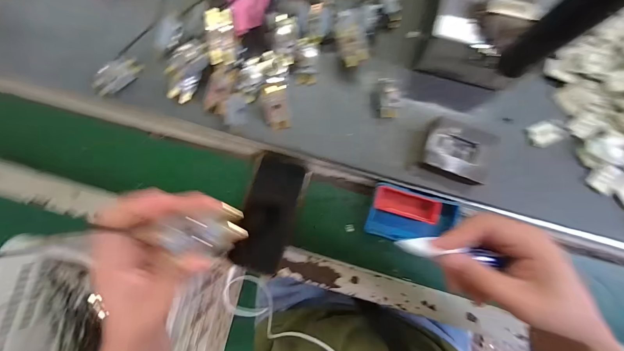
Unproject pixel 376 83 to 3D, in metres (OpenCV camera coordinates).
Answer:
(0.088, -0.126, 0.382)

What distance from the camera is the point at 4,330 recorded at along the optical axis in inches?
21.48

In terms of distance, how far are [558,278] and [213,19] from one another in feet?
1.399

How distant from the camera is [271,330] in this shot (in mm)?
456

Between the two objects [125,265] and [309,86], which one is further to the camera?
[309,86]

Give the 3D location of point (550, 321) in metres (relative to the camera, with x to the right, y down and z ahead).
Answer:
(0.173, 0.106, 0.203)

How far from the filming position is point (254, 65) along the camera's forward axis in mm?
375

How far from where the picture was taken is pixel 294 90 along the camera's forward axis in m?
0.391

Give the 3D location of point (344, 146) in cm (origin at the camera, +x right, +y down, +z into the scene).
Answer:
(4.9, -4.3, 41.2)

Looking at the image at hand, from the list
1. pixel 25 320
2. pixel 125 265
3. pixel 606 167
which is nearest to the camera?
pixel 125 265

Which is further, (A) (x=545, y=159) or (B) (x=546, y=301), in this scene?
(A) (x=545, y=159)

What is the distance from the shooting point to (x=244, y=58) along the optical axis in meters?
0.370

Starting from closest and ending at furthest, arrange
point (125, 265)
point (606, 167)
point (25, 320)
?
point (125, 265) → point (606, 167) → point (25, 320)

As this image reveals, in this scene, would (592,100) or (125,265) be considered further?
(592,100)

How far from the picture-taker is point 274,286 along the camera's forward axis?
1.684 ft

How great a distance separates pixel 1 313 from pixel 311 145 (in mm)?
672

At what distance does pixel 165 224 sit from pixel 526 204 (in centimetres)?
44.6

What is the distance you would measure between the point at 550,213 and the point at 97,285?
51.2cm

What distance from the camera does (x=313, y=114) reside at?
40.6cm

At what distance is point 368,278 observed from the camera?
389 millimetres

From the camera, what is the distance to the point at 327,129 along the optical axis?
1.348 feet

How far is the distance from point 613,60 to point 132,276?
58.4 cm

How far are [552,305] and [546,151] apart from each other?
0.794 feet
